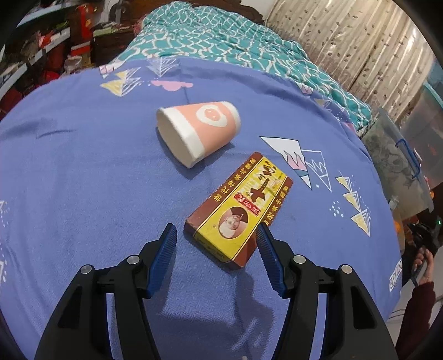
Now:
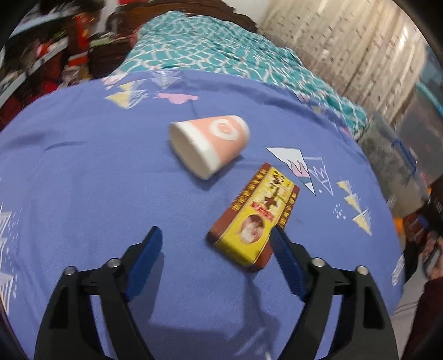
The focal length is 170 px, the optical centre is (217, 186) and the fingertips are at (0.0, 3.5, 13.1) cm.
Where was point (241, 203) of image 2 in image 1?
[224, 194]
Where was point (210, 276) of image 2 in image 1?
[185, 271]
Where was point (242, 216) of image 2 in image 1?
[223, 208]
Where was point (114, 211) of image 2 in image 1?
[95, 201]
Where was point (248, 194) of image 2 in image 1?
[232, 184]
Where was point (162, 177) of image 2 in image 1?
[145, 165]
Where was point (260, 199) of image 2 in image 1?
[246, 191]
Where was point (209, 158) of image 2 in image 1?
[191, 144]
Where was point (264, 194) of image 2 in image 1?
[251, 185]
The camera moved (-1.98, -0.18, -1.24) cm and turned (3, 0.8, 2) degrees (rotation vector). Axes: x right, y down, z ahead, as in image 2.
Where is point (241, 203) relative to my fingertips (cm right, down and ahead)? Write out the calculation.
Match in image 1: (224, 194)
Lens distortion: small
Without the rotation = (224, 194) rotated by (-3, -0.8, -2) degrees = (222, 203)
Disparity in x = 222 - 241 = -19 px
Pixels from centre = 222 - 217 = 5 px
Depth = (focal length * move right - pixels from centre * move ahead) / disparity = (170 * (-1.98) - 5 * (-1.24)) / (-19) = (-336.6 - (-6.2)) / (-19) = -330.4 / (-19) = 17.4 cm
Right of the camera = (x - centre x) * depth / focal length = (241 - 217) * 17.4 / 170 = 2.5 cm
Down from the camera = (y - centre y) * depth / focal length = (203 - 186) * 17.4 / 170 = 1.7 cm
Offset = (right, down, depth) - fingertips = (2.5, 1.7, 17.4) - (0.0, 3.5, 13.1) = (2.5, -1.8, 4.3) cm
Between the fingers? no
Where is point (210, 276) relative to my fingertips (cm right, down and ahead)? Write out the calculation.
Match in image 1: (185, 271)
Lens distortion: too large to triangulate
Depth by eye ~ 14.0 cm
Right of the camera ~ -0.6 cm
Down from the camera ~ 8.3 cm
Offset = (right, down, depth) - fingertips = (-0.6, 8.3, 14.0) - (0.0, 3.5, 13.1) = (-0.6, 4.8, 0.9) cm
Between the fingers? no
